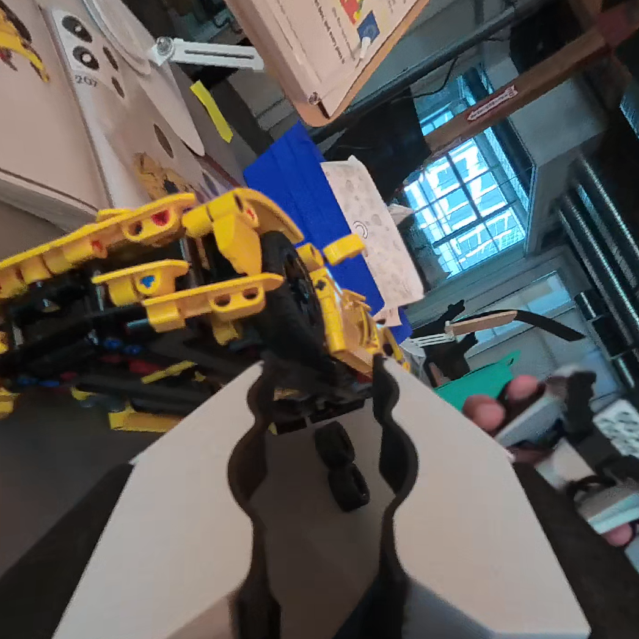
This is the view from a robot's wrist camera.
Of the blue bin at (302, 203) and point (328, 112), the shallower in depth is point (328, 112).
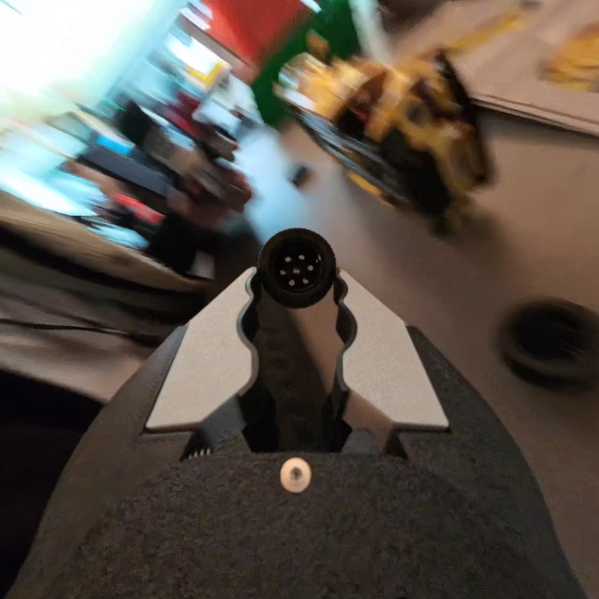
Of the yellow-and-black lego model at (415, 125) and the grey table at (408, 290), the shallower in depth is the yellow-and-black lego model.
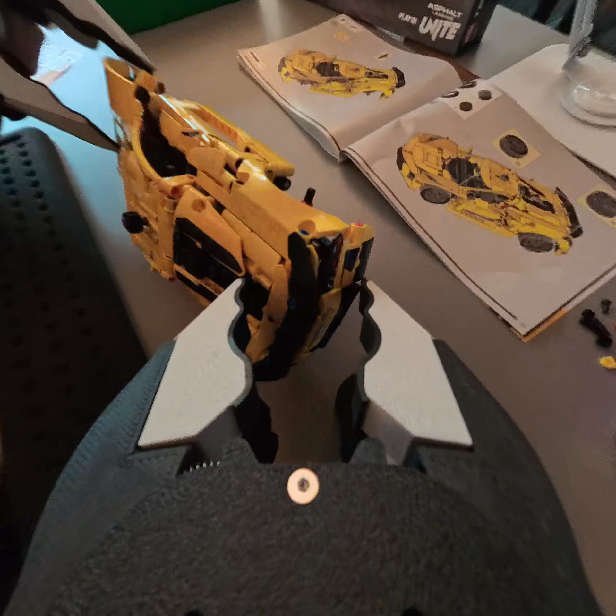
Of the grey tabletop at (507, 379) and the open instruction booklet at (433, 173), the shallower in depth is the grey tabletop.
